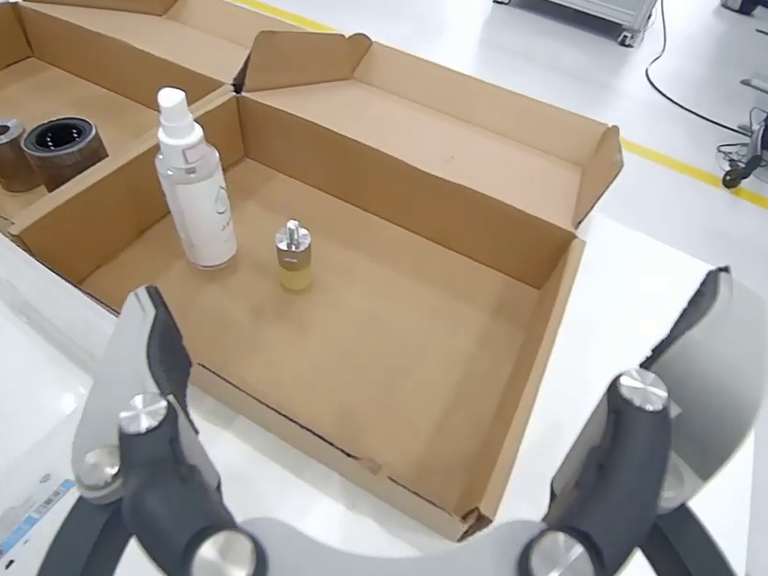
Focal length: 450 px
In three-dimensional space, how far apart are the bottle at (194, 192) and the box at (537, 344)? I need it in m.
0.243 m.

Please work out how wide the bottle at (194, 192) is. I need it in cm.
4.1 cm.

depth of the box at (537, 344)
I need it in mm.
277 mm.

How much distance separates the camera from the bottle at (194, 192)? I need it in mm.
300 mm.

